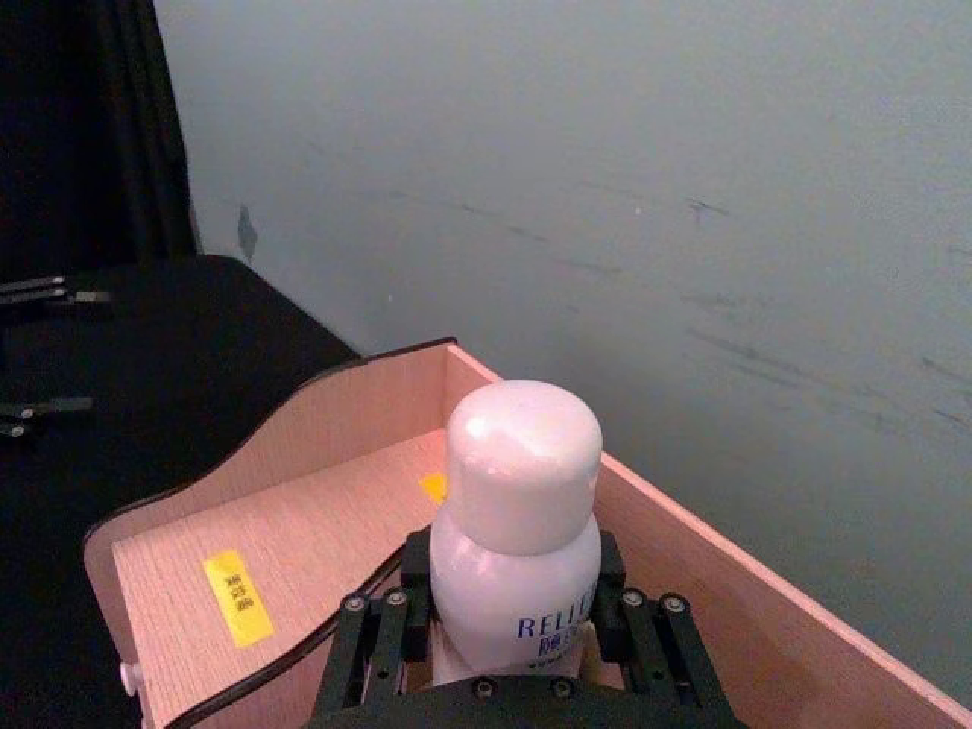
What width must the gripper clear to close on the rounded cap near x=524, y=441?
approx. 3 centimetres
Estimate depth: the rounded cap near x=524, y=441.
approx. 12 centimetres
